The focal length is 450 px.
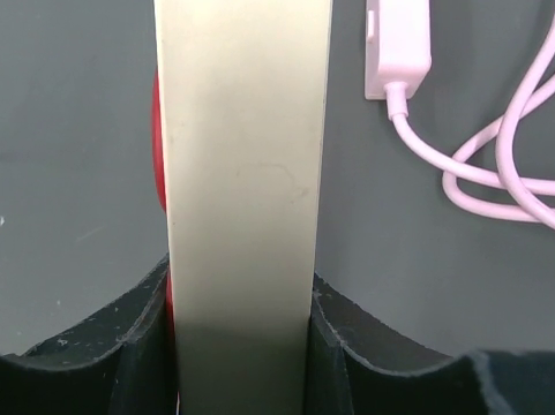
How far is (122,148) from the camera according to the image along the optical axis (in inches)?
11.98

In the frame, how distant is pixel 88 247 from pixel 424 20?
0.244 metres

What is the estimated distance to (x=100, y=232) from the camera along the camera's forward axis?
11.57 inches

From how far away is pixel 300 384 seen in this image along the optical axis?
0.326 feet

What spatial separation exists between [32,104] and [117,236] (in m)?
0.131

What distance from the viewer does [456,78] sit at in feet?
0.892

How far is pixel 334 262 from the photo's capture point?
0.262 meters

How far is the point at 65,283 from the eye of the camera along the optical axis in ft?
0.955

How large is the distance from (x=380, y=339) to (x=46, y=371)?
0.194 feet

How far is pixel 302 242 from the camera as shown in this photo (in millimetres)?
89

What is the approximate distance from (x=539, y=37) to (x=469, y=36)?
38 mm

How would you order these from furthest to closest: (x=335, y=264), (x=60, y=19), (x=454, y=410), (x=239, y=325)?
1. (x=60, y=19)
2. (x=335, y=264)
3. (x=239, y=325)
4. (x=454, y=410)

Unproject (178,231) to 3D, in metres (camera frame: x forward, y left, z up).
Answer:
(0.086, 0.019, -0.005)

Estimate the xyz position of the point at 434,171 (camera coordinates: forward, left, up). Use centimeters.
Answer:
(26.3, -8.9, 2.1)

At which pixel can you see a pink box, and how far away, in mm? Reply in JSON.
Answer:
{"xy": [396, 12], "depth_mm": 241}

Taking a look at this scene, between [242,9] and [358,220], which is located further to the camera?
[358,220]

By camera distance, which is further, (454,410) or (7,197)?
(7,197)

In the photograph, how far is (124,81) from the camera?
31.6 centimetres
